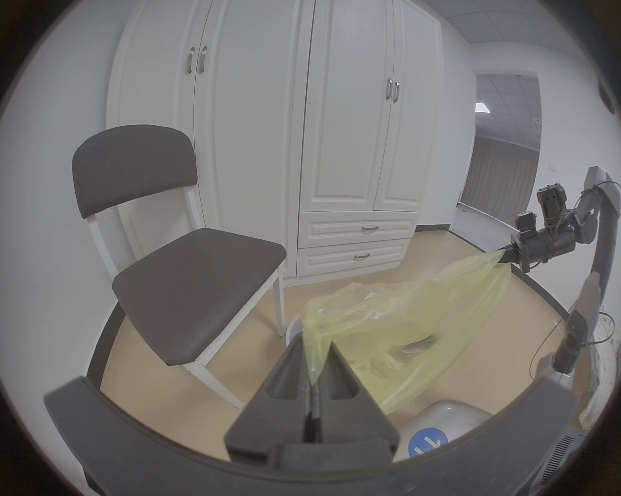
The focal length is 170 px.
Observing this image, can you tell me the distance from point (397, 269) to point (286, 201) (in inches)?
38.14

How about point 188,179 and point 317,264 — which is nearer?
point 188,179

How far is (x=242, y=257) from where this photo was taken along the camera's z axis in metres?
0.405

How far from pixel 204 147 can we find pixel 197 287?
49.3 centimetres

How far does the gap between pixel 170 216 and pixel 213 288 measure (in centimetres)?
48.2

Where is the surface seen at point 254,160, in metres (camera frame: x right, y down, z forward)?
(-0.203, -0.326, 0.558)

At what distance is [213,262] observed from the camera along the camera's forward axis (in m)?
0.376

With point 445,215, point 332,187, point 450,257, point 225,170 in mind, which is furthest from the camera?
point 445,215

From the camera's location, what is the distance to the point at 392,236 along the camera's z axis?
38.13 inches

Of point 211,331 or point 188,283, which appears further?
point 188,283

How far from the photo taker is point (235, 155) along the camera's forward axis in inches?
20.78

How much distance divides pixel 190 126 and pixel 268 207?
429 millimetres

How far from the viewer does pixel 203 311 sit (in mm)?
251

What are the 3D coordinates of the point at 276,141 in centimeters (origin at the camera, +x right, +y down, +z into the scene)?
(-12.3, -39.4, 54.6)

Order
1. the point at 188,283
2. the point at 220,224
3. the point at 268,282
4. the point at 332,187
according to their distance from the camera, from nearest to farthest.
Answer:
the point at 188,283
the point at 268,282
the point at 220,224
the point at 332,187

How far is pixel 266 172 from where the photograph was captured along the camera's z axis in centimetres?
59.5

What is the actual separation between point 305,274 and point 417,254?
1.106 m

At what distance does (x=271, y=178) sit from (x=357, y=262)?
68.2cm

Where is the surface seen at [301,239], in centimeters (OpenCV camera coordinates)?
(-3.9, -4.2, 79.3)

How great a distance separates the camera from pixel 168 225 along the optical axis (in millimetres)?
553

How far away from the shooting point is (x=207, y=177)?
530 mm

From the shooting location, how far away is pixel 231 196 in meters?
0.598

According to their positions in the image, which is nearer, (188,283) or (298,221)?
(188,283)
